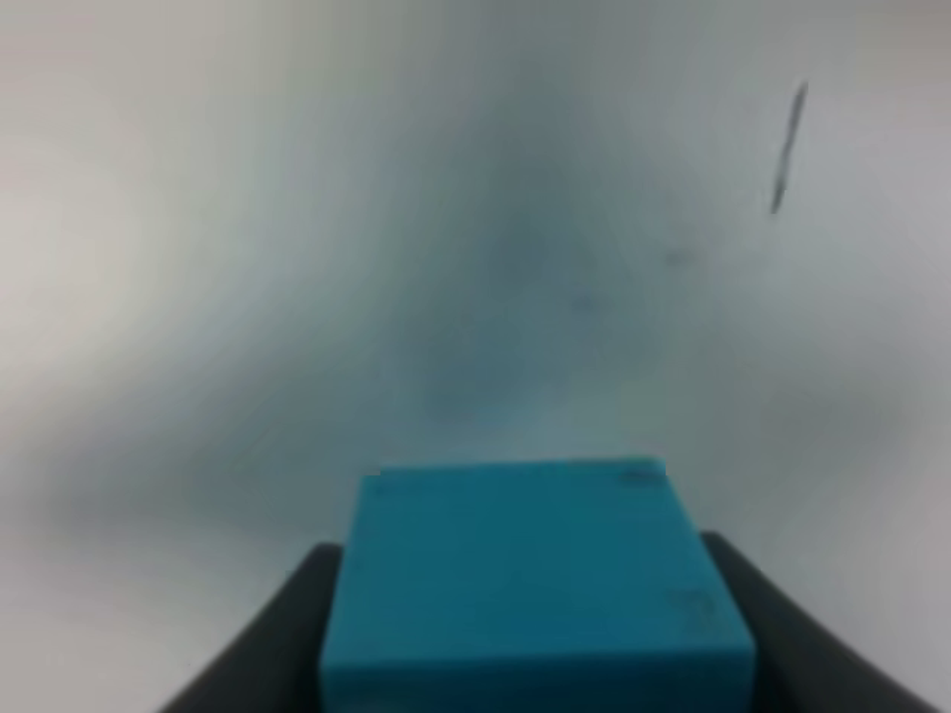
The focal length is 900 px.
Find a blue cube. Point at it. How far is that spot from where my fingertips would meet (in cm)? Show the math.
Where the fingertips would meet: at (497, 582), depth ≈ 12.0 cm
Blue cube: at (520, 587), depth ≈ 10.4 cm
Ahead = object depth - fingertip depth = 10.4 - 12.0 = -1.6 cm
Right of the fingertips ≈ 0.2 cm
Down from the fingertips ≈ -0.4 cm
Straight-line distance = sqrt(ahead^2 + right^2 + down^2) = sqrt((-1.6)^2 + 0.2^2 + (-0.4)^2) = 1.7 cm
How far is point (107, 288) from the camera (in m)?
0.137
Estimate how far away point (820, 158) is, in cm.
15.6
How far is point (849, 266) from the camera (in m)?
0.163
